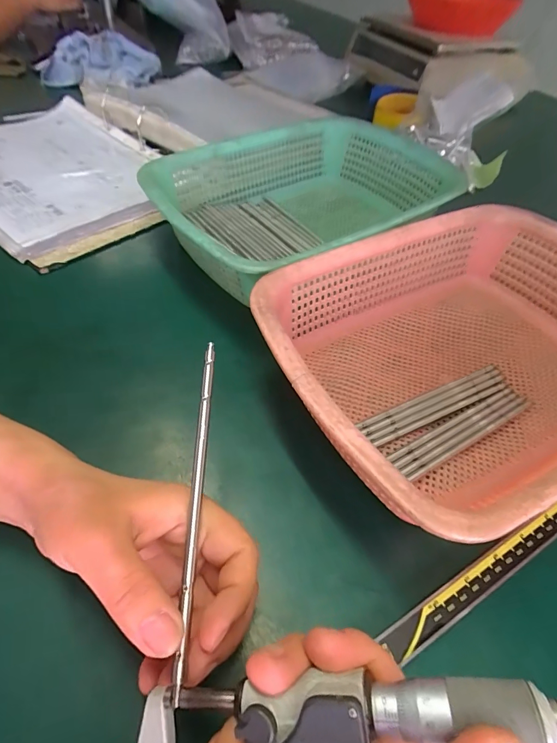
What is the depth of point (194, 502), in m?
0.18
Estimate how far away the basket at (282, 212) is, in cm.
41.1
